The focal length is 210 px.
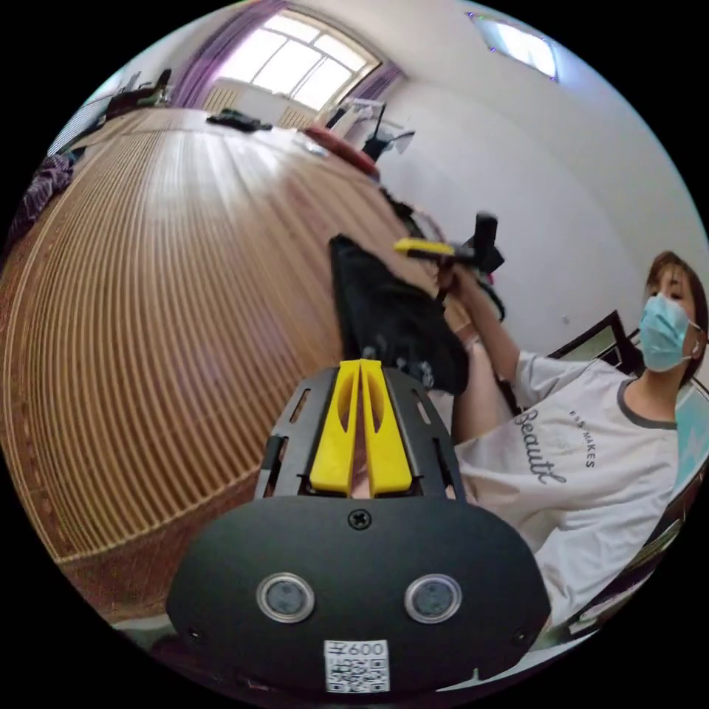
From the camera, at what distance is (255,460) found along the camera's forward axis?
1.366 feet
